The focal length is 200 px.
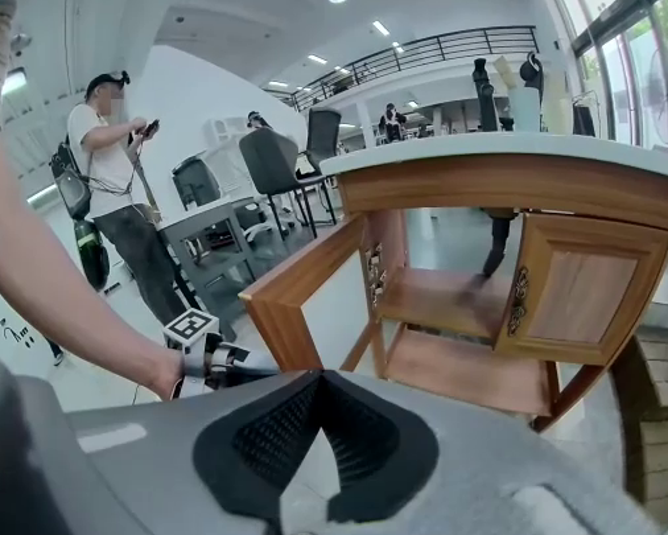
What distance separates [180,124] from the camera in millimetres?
1924

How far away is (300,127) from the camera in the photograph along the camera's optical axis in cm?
432.2

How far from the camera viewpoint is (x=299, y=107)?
5514 mm

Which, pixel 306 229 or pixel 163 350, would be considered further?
pixel 306 229

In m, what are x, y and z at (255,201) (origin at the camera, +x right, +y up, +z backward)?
(-0.566, 0.484, -1.352)

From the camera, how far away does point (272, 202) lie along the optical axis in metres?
1.376

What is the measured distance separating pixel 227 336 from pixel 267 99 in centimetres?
465.6

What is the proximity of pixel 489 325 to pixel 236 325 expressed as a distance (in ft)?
3.825

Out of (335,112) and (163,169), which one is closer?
(335,112)

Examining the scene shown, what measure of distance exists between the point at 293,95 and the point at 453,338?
25.465 feet

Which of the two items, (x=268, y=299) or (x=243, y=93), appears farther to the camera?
(x=243, y=93)

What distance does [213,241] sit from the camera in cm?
180.4

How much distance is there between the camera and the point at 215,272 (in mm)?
905

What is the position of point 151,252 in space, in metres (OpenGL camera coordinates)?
(-0.837, 0.073, -0.715)

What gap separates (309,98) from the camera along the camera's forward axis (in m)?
5.387

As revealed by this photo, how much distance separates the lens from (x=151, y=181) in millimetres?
1561

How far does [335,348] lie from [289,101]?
7669 mm

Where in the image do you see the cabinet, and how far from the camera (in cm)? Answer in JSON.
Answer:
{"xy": [466, 285], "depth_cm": 45.1}

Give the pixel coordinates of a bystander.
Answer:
[118,193]
